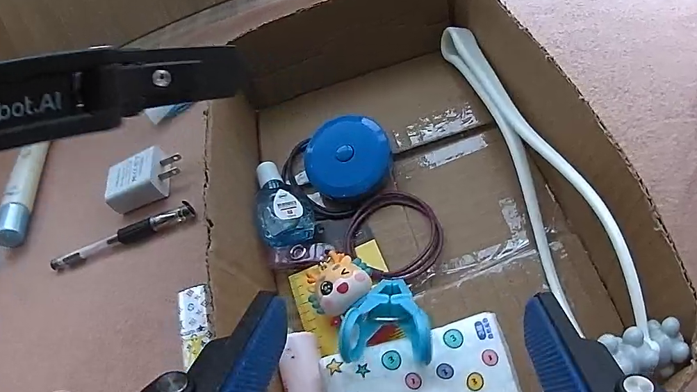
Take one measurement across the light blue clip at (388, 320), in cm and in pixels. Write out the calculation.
Physical size ≈ 3.3 cm
Edge pixels: (342, 319), (430, 321)
Apparent size = √((430 − 342)² + (321 − 319)²) = 88 px
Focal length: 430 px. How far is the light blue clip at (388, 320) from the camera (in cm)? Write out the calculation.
Distance from the camera = focal length × physical size / apparent size = 430 × 3.3 / 88 = 16.1 cm
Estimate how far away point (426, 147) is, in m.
0.237
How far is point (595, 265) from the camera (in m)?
0.183
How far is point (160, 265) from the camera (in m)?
0.234
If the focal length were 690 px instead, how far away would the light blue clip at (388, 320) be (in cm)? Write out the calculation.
Distance from the camera = focal length × physical size / apparent size = 690 × 3.3 / 88 = 25.9 cm
